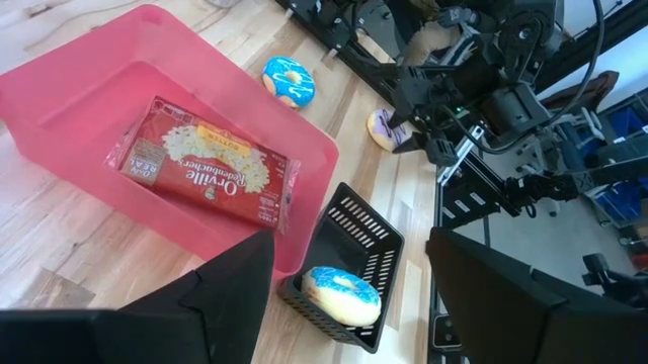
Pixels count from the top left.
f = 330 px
sideways and up-down end effector shift to the basket @ (356, 243) (millimeters) ... right 30, down 166
left or right from the fingertips to the pink bin @ (79, 92) ... left
tool-frame up/down offset to the pink bin @ (79, 92) (millimeters) ... up 34
planar gripper move to the blue-iced donut @ (289, 82) (millimeters) ... left 64, up 34
remaining end effector advance to the pink bin @ (79, 92) (millimeters) ... 215
the blue-iced donut @ (289, 82) offset from the fingertips along pointing direction (millimeters) ... 393
fingertip distance (the red popcorn packet @ (178, 155)) (millimeters) ... 267
